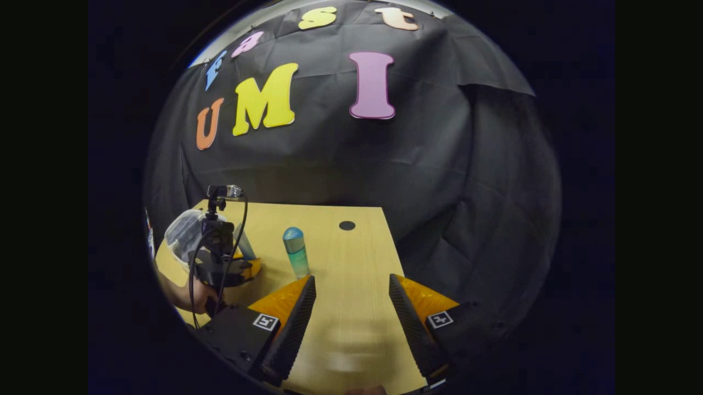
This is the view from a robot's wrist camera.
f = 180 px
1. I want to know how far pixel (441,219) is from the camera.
0.819m
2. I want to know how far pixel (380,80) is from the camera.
0.483m
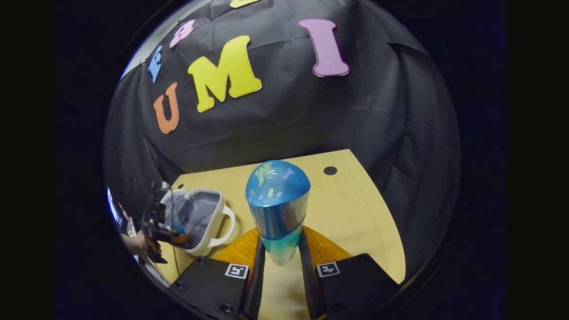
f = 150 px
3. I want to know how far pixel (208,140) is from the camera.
0.716m
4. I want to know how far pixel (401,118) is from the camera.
0.614m
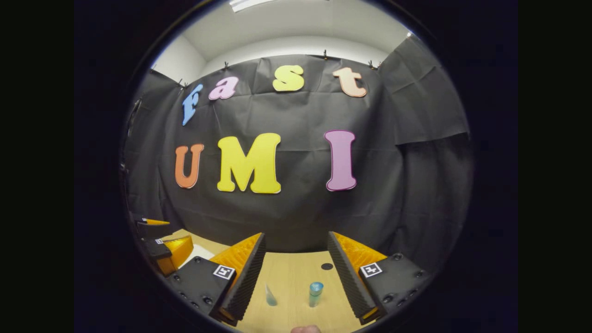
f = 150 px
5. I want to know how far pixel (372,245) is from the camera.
0.728m
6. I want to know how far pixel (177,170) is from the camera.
0.719m
